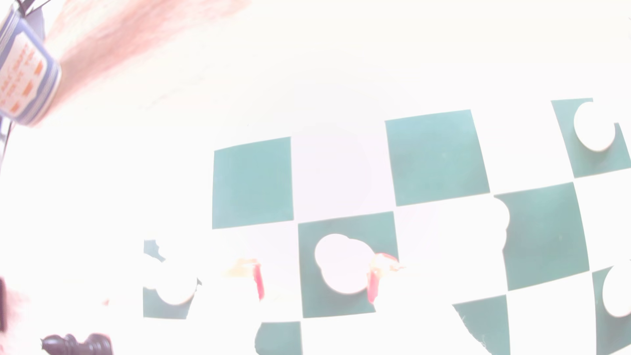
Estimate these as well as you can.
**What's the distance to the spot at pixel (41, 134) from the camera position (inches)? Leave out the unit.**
8.7

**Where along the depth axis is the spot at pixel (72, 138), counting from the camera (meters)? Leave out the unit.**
0.206

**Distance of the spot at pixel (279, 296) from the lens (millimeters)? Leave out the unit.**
146

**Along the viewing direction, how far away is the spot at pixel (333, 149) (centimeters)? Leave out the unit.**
16.2

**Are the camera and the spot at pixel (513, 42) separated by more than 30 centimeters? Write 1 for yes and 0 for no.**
0

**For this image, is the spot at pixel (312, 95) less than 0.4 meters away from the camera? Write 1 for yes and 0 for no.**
1

